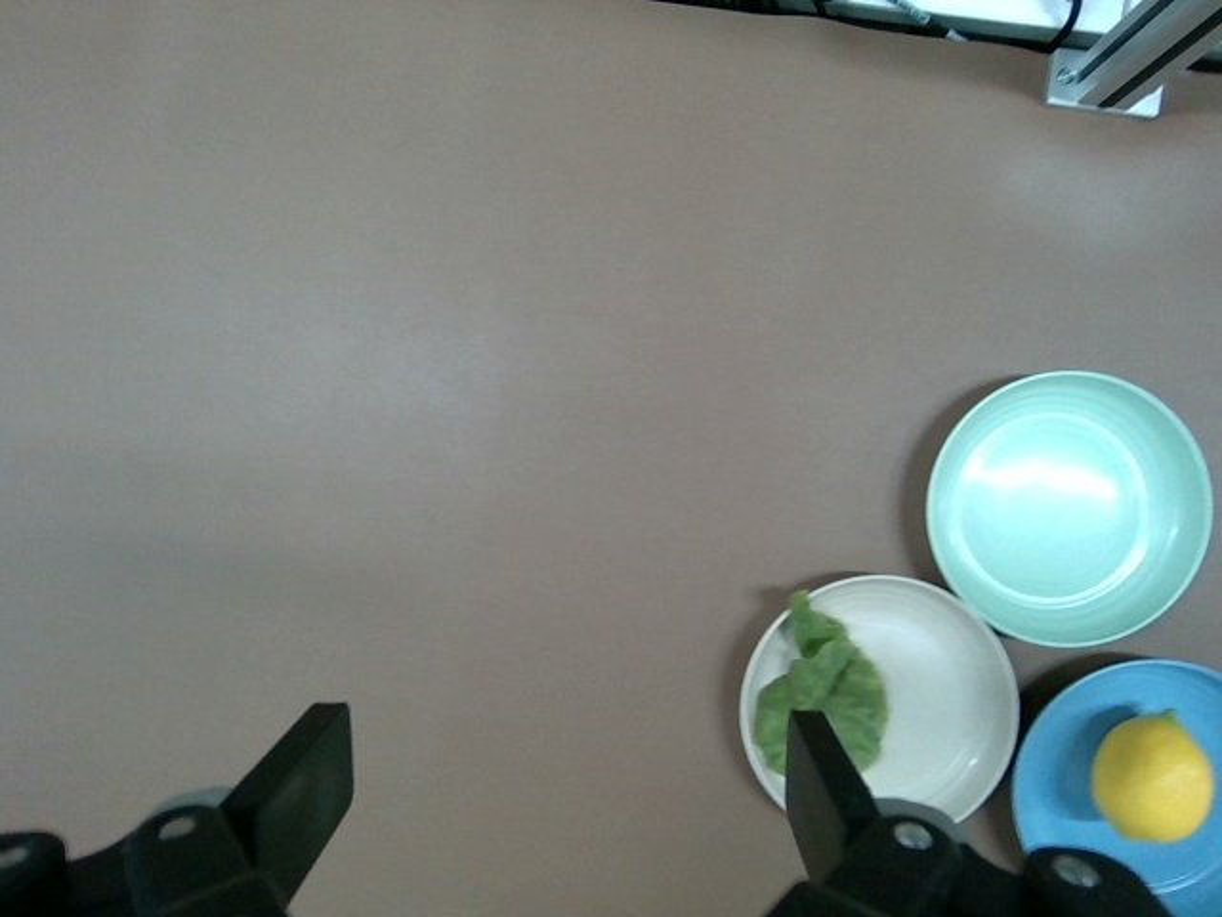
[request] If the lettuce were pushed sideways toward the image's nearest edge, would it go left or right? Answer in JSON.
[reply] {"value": "right"}
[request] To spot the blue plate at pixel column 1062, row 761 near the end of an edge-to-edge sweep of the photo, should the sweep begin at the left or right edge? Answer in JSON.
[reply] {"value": "left"}
